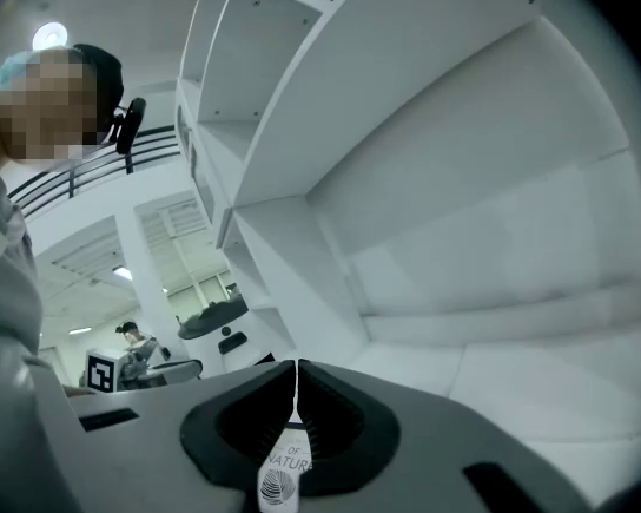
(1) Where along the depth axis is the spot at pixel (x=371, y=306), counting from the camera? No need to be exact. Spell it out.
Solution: Fifty-four centimetres.
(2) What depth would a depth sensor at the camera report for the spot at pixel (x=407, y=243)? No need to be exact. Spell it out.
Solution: Forty-one centimetres.
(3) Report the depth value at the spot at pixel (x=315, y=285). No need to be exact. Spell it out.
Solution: Forty-seven centimetres.
